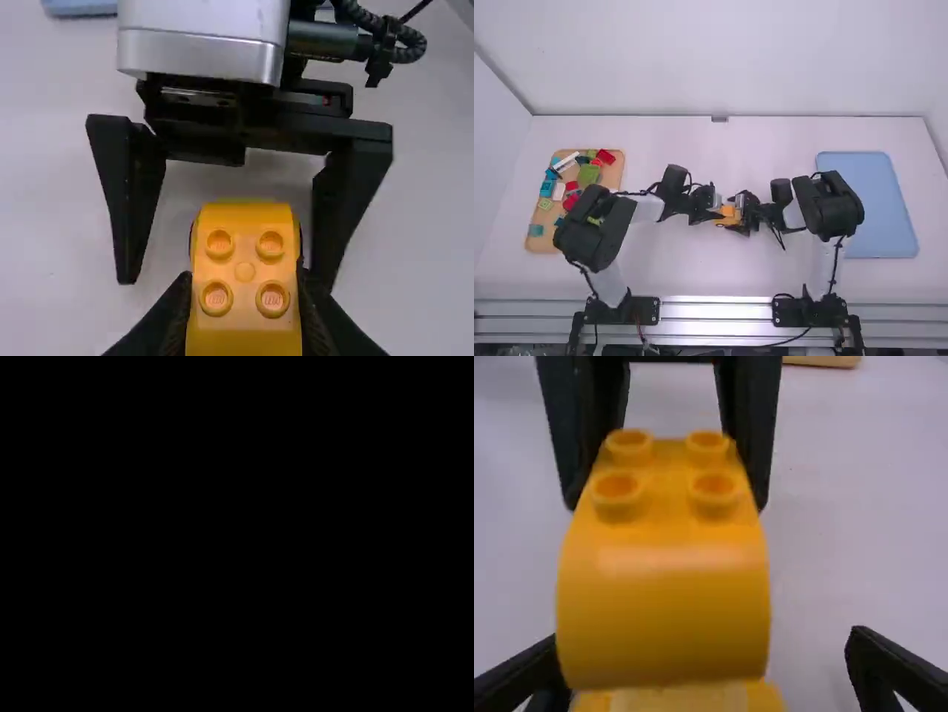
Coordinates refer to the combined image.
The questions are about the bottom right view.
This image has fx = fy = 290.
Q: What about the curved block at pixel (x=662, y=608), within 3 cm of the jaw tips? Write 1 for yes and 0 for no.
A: 0
